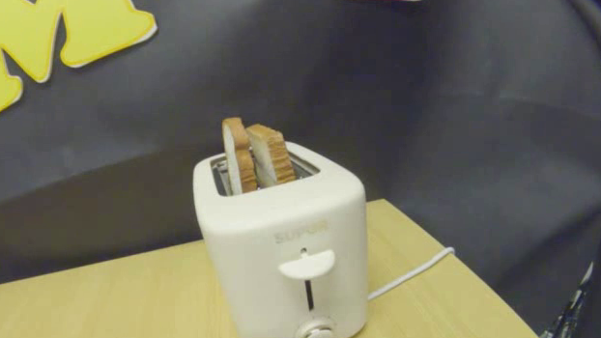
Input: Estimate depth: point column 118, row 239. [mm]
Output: 453 mm.
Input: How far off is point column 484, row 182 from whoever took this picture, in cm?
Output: Its depth is about 45.6 cm.
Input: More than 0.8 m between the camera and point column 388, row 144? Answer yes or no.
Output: No
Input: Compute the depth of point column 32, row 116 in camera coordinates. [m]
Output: The depth is 0.361 m.
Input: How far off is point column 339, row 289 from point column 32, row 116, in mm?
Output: 498 mm
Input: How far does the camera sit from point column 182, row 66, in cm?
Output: I'd estimate 37.0 cm.
